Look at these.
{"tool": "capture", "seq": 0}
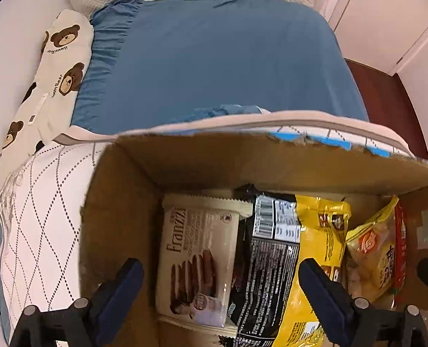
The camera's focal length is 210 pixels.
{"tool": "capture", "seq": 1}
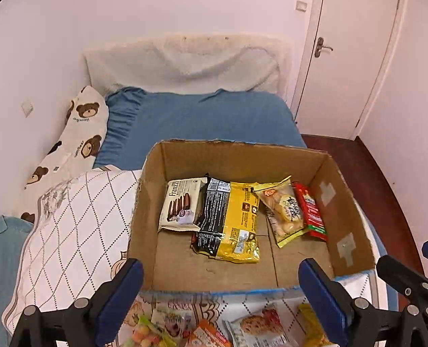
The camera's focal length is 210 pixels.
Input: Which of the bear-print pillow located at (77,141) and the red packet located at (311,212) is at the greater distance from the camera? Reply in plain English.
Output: Between the bear-print pillow located at (77,141) and the red packet located at (311,212), the more distant from the lens is the bear-print pillow.
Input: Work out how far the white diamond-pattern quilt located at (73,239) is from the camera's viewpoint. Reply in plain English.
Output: Measured from the camera, the white diamond-pattern quilt located at (73,239) is 0.342 meters away.
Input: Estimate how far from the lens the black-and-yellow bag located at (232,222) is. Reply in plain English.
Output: In camera coordinates, the black-and-yellow bag located at (232,222) has a depth of 0.332 meters.
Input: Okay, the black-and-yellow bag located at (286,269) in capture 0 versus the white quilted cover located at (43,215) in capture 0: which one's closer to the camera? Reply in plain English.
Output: Comparing the black-and-yellow bag located at (286,269) in capture 0 with the white quilted cover located at (43,215) in capture 0, the nearer to the camera is the black-and-yellow bag.
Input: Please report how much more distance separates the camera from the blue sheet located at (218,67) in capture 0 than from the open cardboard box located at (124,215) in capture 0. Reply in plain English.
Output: Depth-wise, the blue sheet located at (218,67) in capture 0 exceeds the open cardboard box located at (124,215) in capture 0 by 0.580 meters.
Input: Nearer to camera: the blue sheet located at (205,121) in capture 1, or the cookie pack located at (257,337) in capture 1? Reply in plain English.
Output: When the blue sheet located at (205,121) in capture 1 and the cookie pack located at (257,337) in capture 1 are compared by distance to the camera, the closer is the cookie pack.
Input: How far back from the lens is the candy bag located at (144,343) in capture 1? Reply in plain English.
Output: Seen from the camera, the candy bag located at (144,343) in capture 1 lies at a depth of 0.232 meters.
